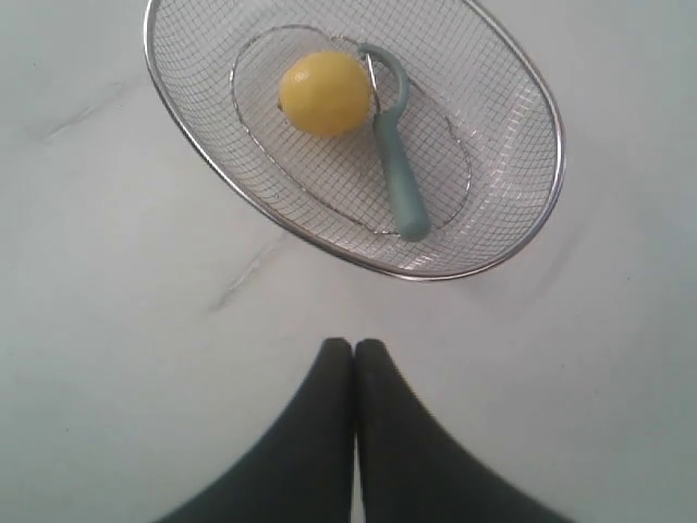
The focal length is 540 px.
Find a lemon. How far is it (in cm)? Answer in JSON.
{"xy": [323, 95], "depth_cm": 37.3}
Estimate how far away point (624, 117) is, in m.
0.445
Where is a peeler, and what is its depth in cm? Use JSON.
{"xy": [400, 175], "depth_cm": 38.9}
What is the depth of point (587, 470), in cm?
36.6
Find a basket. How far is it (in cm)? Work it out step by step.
Position in the image: (545, 109)
Opposite edges: (188, 140), (562, 140)
Span in pixels = 562 - 188 = 374 px
True span ≈ 24.5 cm
Distance from the camera = focal length * true span / span in pixels = 540 * 24.5 / 374 = 35.4 cm
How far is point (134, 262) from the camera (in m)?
0.384
